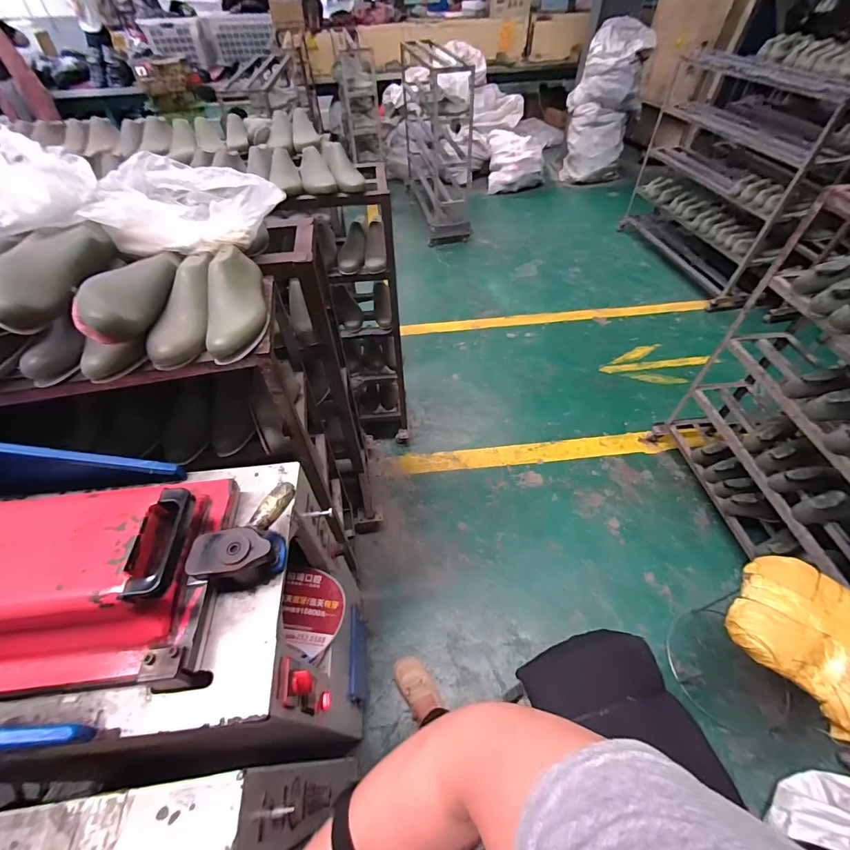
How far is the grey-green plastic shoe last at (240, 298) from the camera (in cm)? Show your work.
Edges: (232, 245), (229, 363)
Real size ≈ 20.2 cm
Size in the image = √((232 - 229)² + (363 - 245)²) = 118 px
Focal length ≈ 390 px
Distance = focal length · real size / size in the image = 390 · 20.2 / 118 = 66.8 cm
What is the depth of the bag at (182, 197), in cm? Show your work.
Edges: (98, 180), (271, 212)
Real size ≈ 33.0 cm
Size in the image = √((271 - 98)² + (212 - 180)²) = 176 px
Distance = focal length · real size / size in the image = 390 · 33.0 / 176 = 73.1 cm
